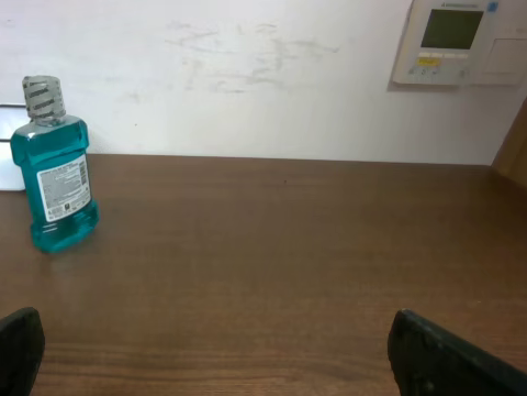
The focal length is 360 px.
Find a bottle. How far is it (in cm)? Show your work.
Location: (47, 142)
Edges: (40, 76), (64, 247)
Apparent size = √((64 − 40)² + (247 − 76)²) = 173 px
True size ≈ 17.5 cm
Depth = focal length × true size ÷ apparent size = 360 × 17.5 ÷ 173 = 36.4 cm
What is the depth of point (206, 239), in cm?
42.0
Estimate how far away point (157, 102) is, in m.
0.585
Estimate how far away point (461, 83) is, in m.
0.578
